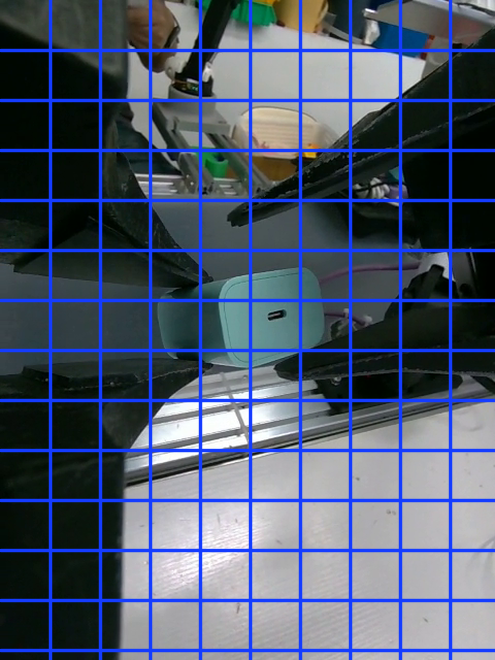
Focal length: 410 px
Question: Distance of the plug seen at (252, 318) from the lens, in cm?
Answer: About 12 cm.

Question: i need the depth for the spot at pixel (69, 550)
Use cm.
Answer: About 3 cm.

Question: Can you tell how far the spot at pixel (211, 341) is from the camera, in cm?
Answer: About 12 cm.

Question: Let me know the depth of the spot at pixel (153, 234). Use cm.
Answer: About 9 cm.

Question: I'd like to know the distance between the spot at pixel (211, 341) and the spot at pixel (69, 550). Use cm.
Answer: About 9 cm.

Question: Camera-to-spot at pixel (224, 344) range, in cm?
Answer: About 12 cm.

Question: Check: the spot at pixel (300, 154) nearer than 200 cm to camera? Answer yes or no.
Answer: Yes.

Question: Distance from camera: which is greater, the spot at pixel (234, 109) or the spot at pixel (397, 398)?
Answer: The spot at pixel (234, 109).

